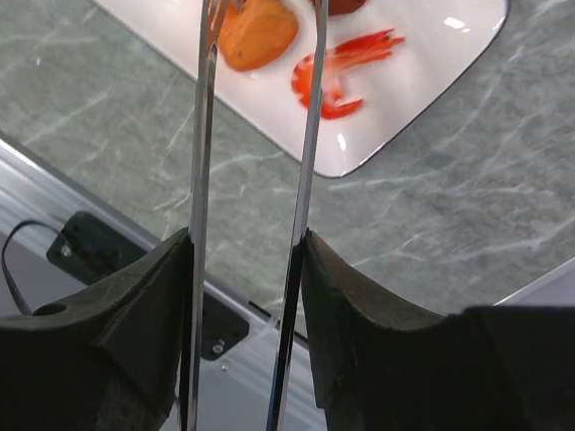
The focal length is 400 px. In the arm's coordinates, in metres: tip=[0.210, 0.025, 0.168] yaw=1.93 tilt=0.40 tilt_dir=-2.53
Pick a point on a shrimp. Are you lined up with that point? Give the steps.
Shrimp: at (366, 48)
Where the gripper would land: (275, 121)
Gap right in the picture ≈ 0.055 m
Gap up in the picture ≈ 0.049 m
Picture right, in the arm's axes = (cos(yaw), sin(yaw)) = (cos(1.93), sin(1.93)) = (-0.352, 0.936)
Picture up, in the arm's axes = (-sin(yaw), cos(yaw)) = (-0.936, -0.352)
Move = gap right * picture right + gap up * picture up = 0.055 * (-0.352, 0.936) + 0.049 * (-0.936, -0.352) = (-0.065, 0.034) m
New position = tip + move = (0.210, 0.025) + (-0.065, 0.034) = (0.145, 0.059) m
Distance to move = sqrt((-0.065)^2 + 0.034^2) = 0.073 m
Lined up (within 0.02 m)? 0.073 >= 0.02, so no
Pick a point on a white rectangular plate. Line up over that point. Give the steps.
White rectangular plate: at (441, 0)
Where the gripper would land: (275, 121)
Gap right in the picture ≈ 0.095 m
Gap up in the picture ≈ 0.076 m
Picture right, in the arm's axes = (cos(yaw), sin(yaw)) = (cos(1.93), sin(1.93)) = (-0.352, 0.936)
Picture up, in the arm's axes = (-sin(yaw), cos(yaw)) = (-0.936, -0.352)
Move = gap right * picture right + gap up * picture up = 0.095 * (-0.352, 0.936) + 0.076 * (-0.936, -0.352) = (-0.105, 0.062) m
New position = tip + move = (0.210, 0.025) + (-0.105, 0.062) = (0.105, 0.087) m
Distance to move = sqrt((-0.105)^2 + 0.062^2) = 0.122 m
Lined up before moving (within 0.02 m)? 0.122 >= 0.02, so no
